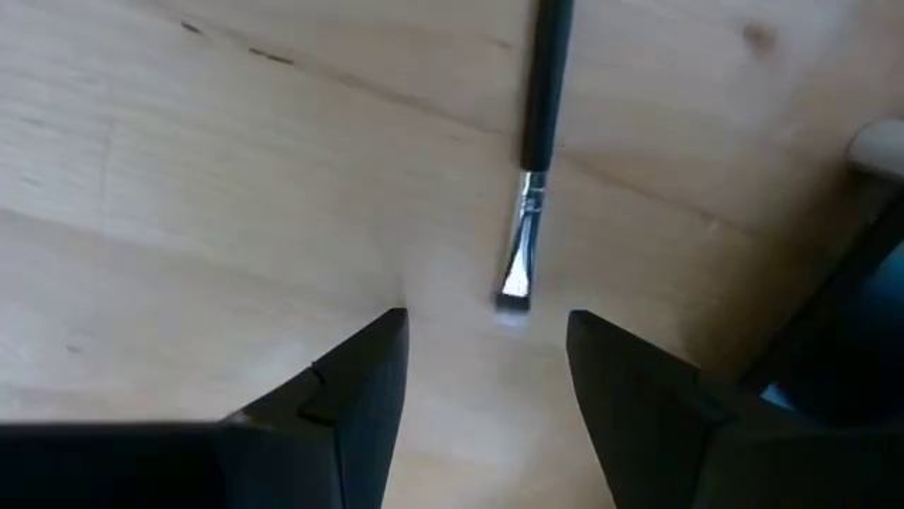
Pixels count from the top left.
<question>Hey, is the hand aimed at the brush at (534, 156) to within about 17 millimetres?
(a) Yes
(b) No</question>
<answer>(b)</answer>
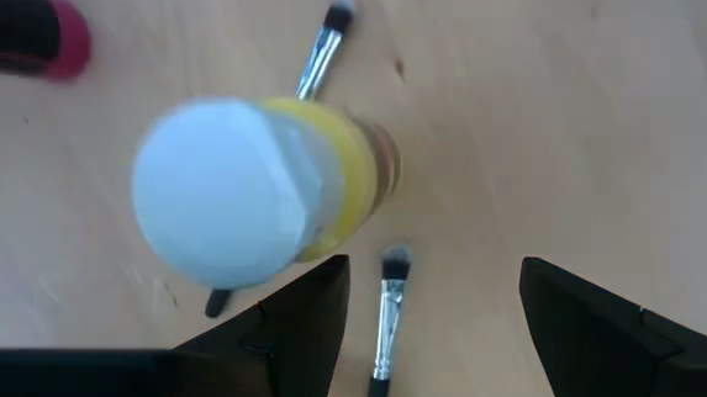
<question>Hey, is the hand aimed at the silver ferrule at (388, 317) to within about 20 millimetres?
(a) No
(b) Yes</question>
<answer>(a)</answer>
